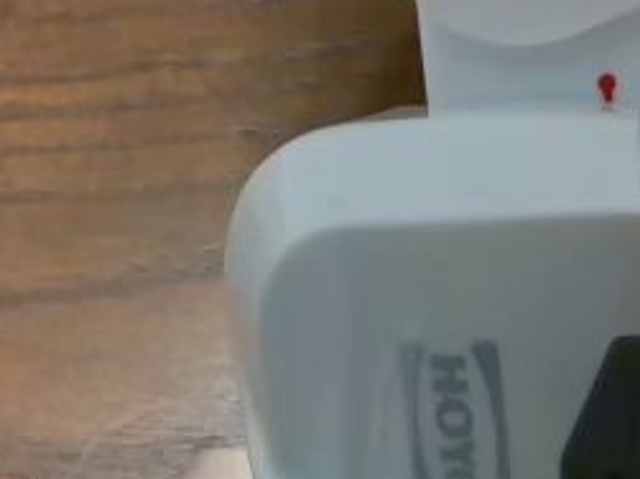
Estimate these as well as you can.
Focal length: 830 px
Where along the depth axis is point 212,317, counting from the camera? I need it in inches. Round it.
Approximately 6 inches

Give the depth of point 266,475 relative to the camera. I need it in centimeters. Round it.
Approximately 8 centimeters

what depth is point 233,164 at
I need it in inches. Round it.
Approximately 5 inches

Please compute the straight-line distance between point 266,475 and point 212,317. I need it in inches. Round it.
Approximately 3 inches

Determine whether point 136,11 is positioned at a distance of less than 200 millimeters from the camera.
Yep

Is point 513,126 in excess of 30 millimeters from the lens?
Yep

